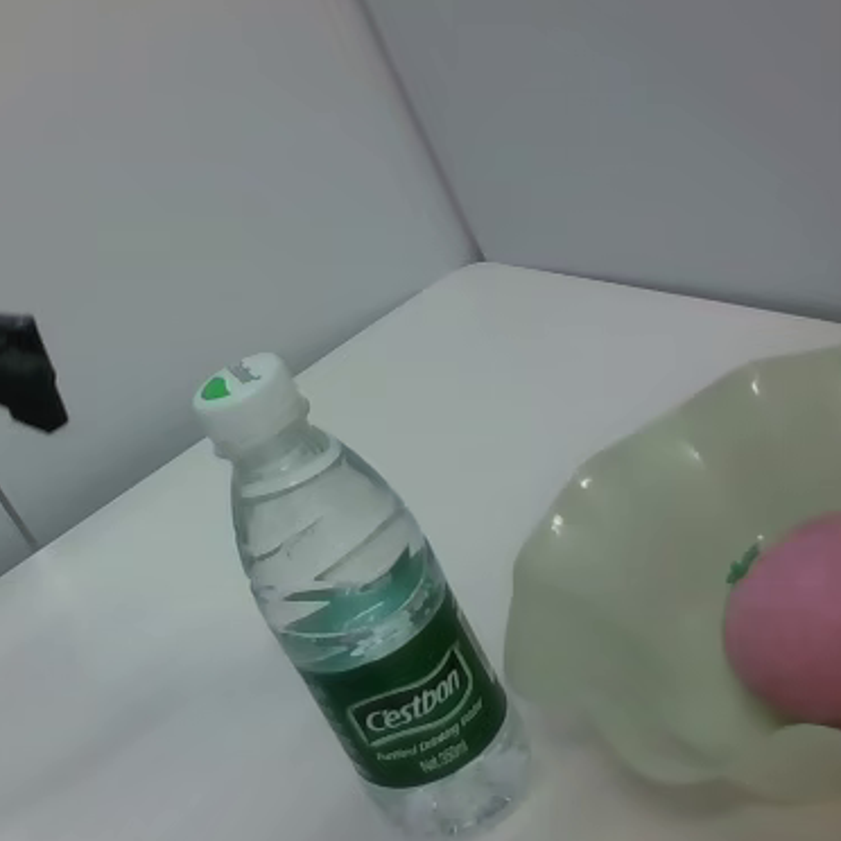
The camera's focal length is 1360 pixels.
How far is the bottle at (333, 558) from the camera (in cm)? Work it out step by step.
Real size ≈ 18.2 cm
Opposite edges: (223, 369), (488, 824)
Size in pixels = √((488 - 223)² + (824 - 369)²) = 527 px
Depth = focal length × real size / size in pixels = 1360 × 18.2 / 527 = 47.0 cm
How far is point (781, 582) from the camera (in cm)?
41.9
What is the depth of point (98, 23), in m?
0.809
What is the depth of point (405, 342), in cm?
86.4
